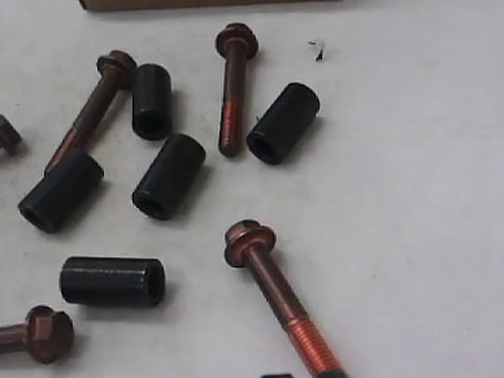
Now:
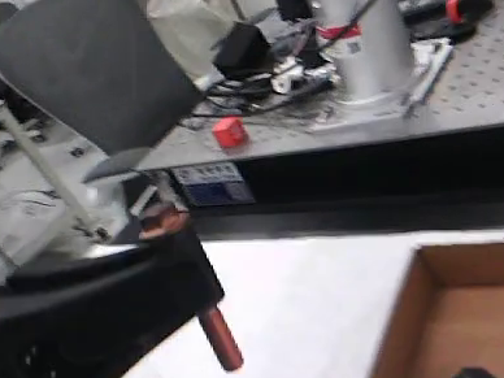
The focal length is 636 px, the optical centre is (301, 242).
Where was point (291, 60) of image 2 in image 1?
out of view
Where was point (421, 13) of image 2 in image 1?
out of view
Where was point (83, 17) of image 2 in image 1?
out of view
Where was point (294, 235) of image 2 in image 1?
out of view
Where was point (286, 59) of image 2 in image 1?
out of view
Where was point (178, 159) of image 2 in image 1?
out of view
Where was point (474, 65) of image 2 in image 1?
out of view
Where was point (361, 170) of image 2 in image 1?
out of view
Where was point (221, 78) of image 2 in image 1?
out of view
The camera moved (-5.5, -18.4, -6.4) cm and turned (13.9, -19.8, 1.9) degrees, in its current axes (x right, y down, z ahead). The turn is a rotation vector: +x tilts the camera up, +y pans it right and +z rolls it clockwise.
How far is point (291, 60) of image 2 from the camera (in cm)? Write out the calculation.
Same point in image 1: out of view, so can't triangulate
Depth ≈ 88.5 cm
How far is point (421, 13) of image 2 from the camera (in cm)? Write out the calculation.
Same point in image 1: out of view, so can't triangulate
Depth ≈ 84.8 cm
